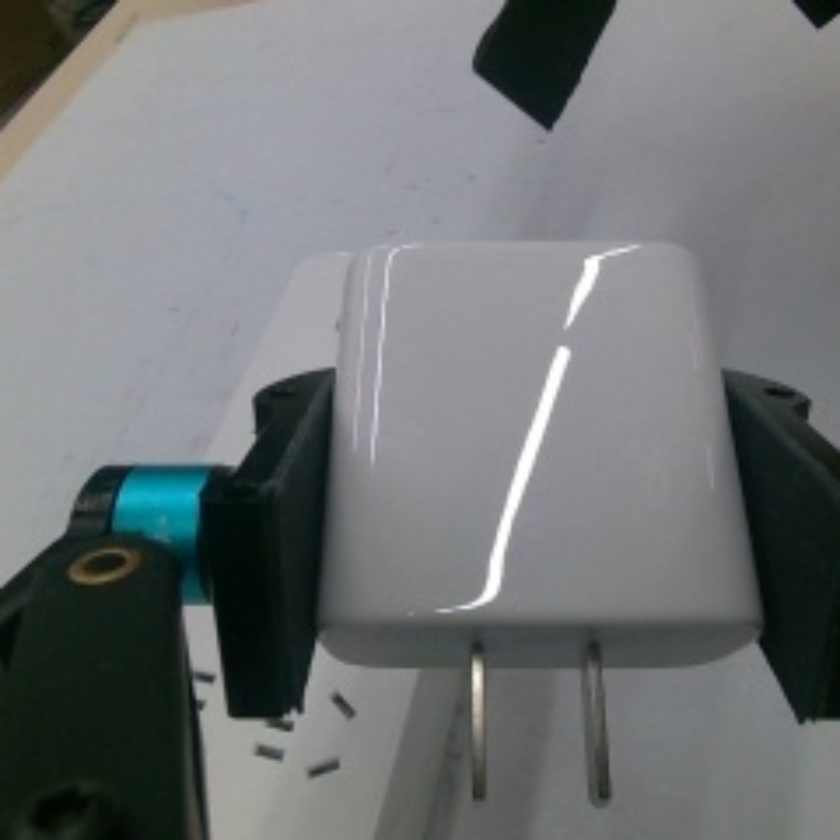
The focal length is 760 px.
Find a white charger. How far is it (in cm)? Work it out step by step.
Pixel: (540, 530)
Edge pixels: (327, 512), (743, 529)
Apparent size = sqrt((743 - 327)^2 + (529 - 512)^2) = 416 px
Real size ≈ 4.1 cm
Depth = focal length * real size / apparent size = 760 * 4.1 / 416 = 7.5 cm
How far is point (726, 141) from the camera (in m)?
0.291
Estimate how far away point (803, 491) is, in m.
0.069
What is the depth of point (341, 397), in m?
0.081
